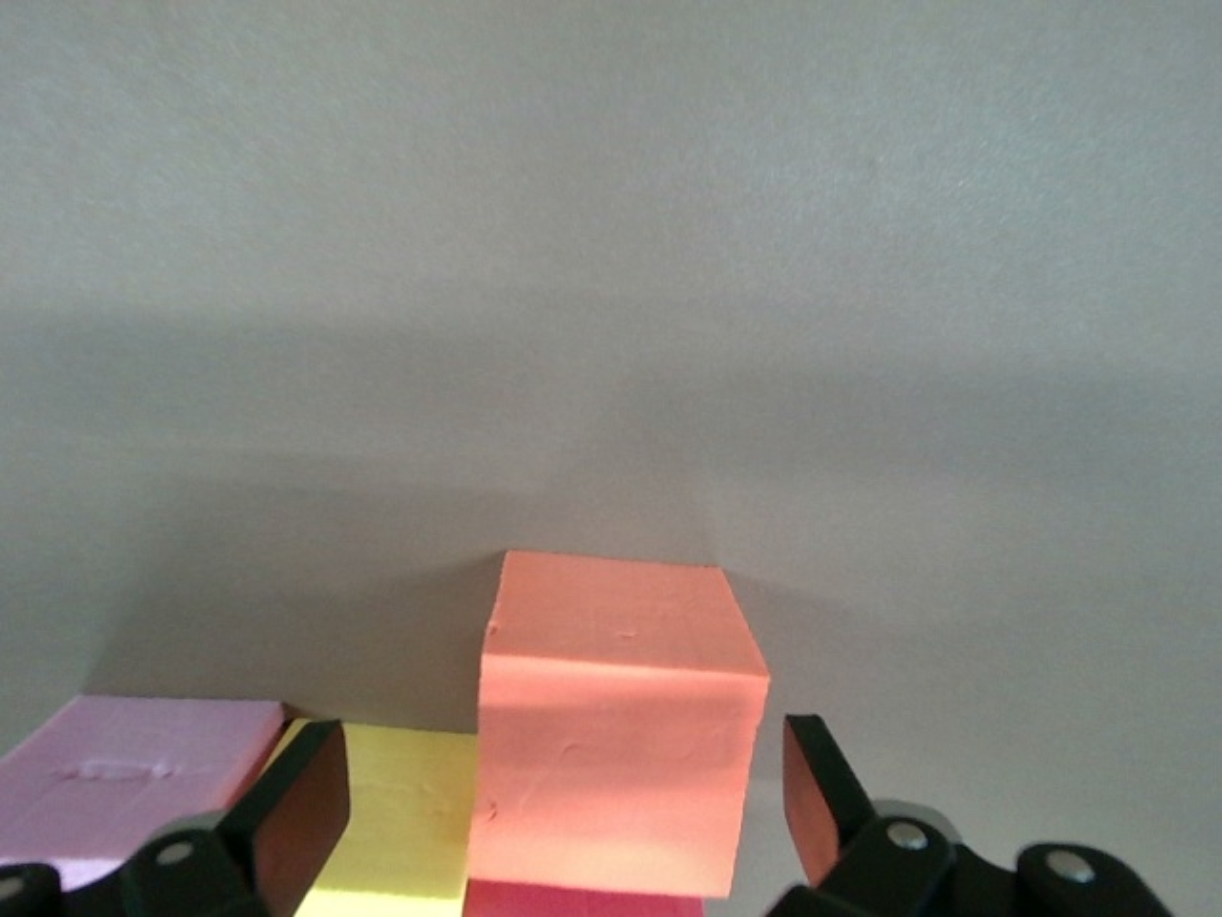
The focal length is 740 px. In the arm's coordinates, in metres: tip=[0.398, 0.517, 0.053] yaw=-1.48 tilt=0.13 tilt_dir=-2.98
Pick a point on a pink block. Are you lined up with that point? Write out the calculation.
Pink block: pixel (144, 767)
Going straight down, the gripper lands at: (567, 730)
Offset right in the picture ≈ -0.113 m
Offset up in the picture ≈ -0.025 m
Picture right, in the arm's axes = (cos(yaw), sin(yaw)) = (cos(-1.48), sin(-1.48)) = (0.091, -0.996)
Picture up, in the arm's axes = (-sin(yaw), cos(yaw)) = (0.996, 0.091)
Move = offset right × picture right + offset up × picture up = -0.113 × (0.091, -0.996) + (-0.025) × (0.996, 0.091) = (-0.035, 0.110) m
Goal = tip + move = (0.398, 0.517) + (-0.035, 0.110) = (0.363, 0.627) m
Length of the move = √((-0.035)² + 0.110²) = 0.115 m
Lined up (within 0.02 m)? 0.115 ≥ 0.02, so no
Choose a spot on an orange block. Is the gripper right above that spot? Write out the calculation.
Orange block: pixel (617, 719)
Going straight down, the gripper lands at: (567, 730)
Offset right in the picture ≈ 0.011 m
Offset up in the picture ≈ 0.009 m
Picture right, in the arm's axes = (cos(yaw), sin(yaw)) = (cos(-1.48), sin(-1.48)) = (0.091, -0.996)
Picture up, in the arm's axes = (-sin(yaw), cos(yaw)) = (0.996, 0.091)
Move = offset right × picture right + offset up × picture up = 0.011 × (0.091, -0.996) + 0.009 × (0.996, 0.091) = (0.010, -0.010) m
Goal = tip + move = (0.398, 0.517) + (0.010, -0.010) = (0.408, 0.507) m
Length of the move = √(0.010² + (-0.010)²) = 0.014 m
Lined up (within 0.02 m)? 0.014 < 0.02, so yes
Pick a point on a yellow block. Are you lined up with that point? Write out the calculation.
Yellow block: pixel (392, 810)
Going straight down, the gripper lands at: (567, 730)
Offset right in the picture ≈ -0.046 m
Offset up in the picture ≈ -0.034 m
Picture right, in the arm's axes = (cos(yaw), sin(yaw)) = (cos(-1.48), sin(-1.48)) = (0.091, -0.996)
Picture up, in the arm's axes = (-sin(yaw), cos(yaw)) = (0.996, 0.091)
Move = offset right × picture right + offset up × picture up = -0.046 × (0.091, -0.996) + (-0.034) × (0.996, 0.091) = (-0.038, 0.043) m
Goal = tip + move = (0.398, 0.517) + (-0.038, 0.043) = (0.360, 0.560) m
Length of the move = √((-0.038)² + 0.043²) = 0.057 m
Lined up (within 0.02 m)? 0.057 ≥ 0.02, so no
